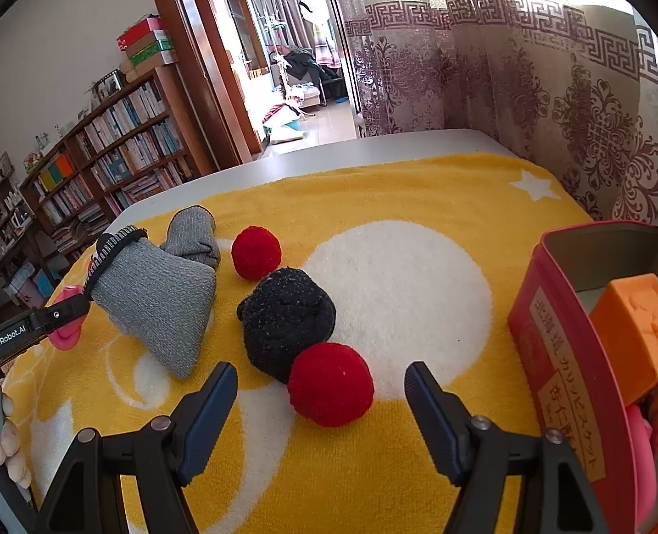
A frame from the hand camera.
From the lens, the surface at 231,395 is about 10.3 cm away.
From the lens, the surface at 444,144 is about 37.6 cm away.
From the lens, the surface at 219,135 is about 143.1 cm away.
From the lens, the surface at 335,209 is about 27.6 cm away.
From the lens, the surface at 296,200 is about 31.0 cm away.
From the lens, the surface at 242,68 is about 231.2 cm away.
